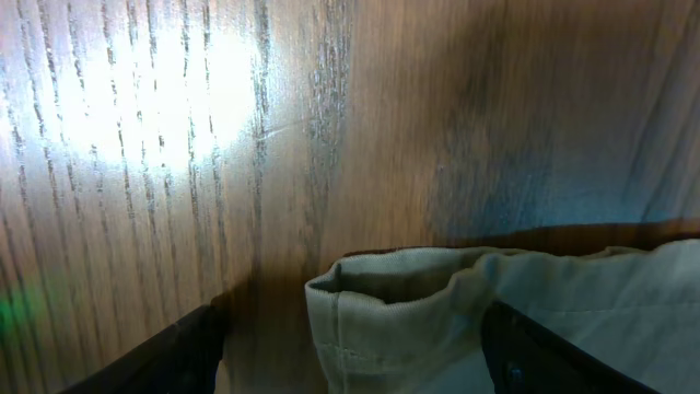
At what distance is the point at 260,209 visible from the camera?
0.09 metres

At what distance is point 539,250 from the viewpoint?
91 mm

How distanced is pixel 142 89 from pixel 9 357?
0.09 m

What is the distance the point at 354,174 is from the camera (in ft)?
0.28

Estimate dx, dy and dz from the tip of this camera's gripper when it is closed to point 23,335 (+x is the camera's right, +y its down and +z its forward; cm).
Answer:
(-9.2, 0.5, 0.4)

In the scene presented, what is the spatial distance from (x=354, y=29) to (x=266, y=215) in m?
0.05

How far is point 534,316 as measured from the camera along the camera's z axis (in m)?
0.09

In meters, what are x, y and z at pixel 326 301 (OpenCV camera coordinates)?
(-0.007, 0.026, 0.089)

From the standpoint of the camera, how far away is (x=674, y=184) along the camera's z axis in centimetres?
8.6

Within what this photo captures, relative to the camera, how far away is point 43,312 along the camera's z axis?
3.83 inches

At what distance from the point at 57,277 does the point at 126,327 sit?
22 mm

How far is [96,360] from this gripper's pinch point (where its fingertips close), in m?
0.07

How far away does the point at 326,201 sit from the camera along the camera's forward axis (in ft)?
0.29

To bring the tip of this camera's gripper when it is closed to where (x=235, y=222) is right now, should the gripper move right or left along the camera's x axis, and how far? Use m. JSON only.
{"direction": "left", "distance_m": 0.029}

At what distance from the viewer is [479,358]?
0.303 feet

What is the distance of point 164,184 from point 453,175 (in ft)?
0.23

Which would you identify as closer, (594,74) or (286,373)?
(594,74)

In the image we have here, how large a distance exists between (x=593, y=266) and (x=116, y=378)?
10.3cm

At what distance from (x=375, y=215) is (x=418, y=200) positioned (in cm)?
1.1

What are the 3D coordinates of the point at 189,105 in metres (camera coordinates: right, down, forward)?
(-0.038, -0.021, 0.082)

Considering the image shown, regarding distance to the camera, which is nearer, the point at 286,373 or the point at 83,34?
the point at 83,34

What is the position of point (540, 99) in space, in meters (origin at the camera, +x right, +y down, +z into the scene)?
(0.043, -0.023, 0.081)

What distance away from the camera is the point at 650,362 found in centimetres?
9.3
